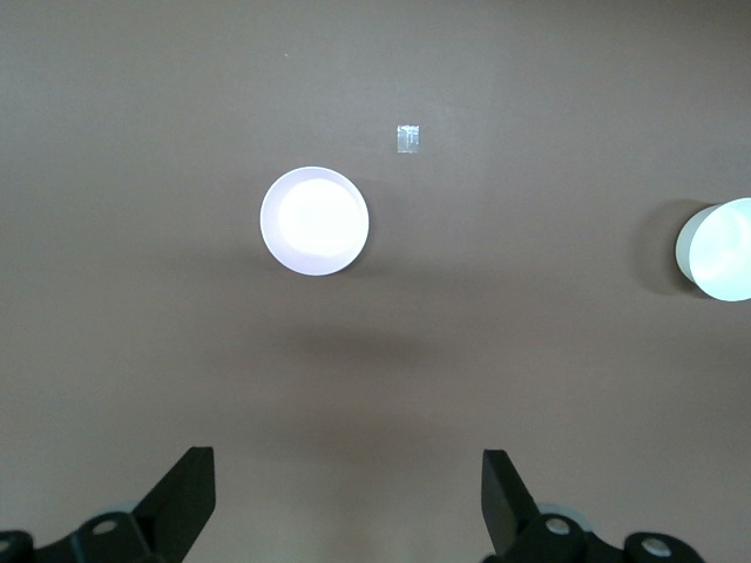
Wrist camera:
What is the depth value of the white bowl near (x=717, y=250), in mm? 526 millimetres
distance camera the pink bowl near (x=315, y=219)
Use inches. 21.0 inches
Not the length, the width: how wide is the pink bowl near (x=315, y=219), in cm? 12.5 centimetres
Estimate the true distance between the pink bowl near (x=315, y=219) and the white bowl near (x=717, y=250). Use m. 0.472 metres
